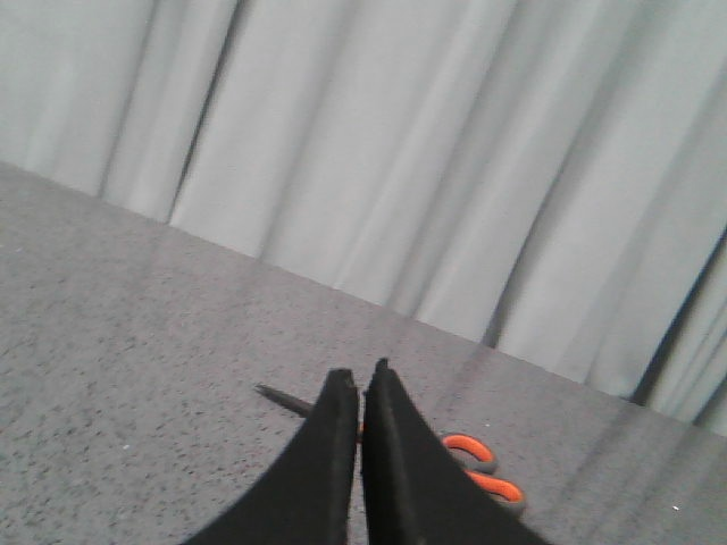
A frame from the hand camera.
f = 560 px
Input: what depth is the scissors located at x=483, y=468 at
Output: 15.8 in
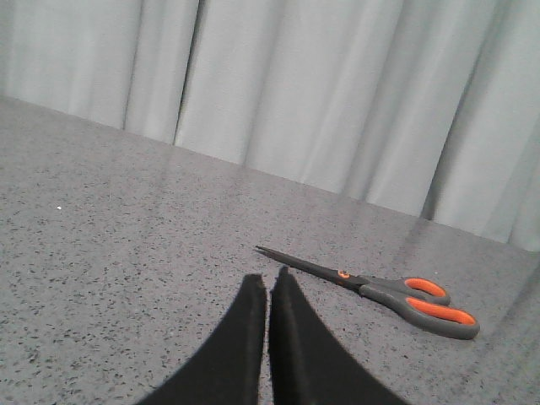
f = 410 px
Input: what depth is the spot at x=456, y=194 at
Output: 25.5 in
